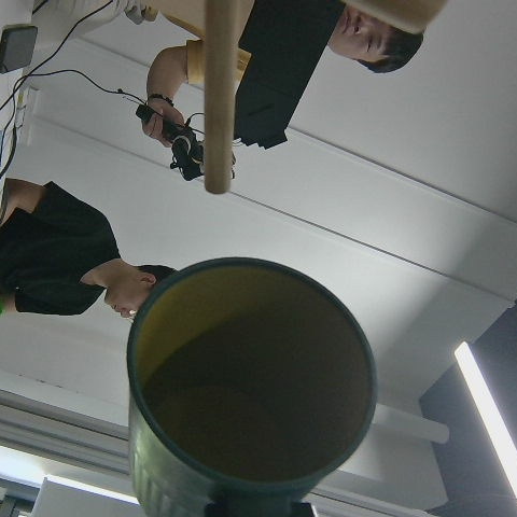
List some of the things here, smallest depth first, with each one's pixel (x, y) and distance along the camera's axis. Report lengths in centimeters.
1. wooden rod: [220, 41], 14.2 cm
2. black panel: [285, 40], 92.0 cm

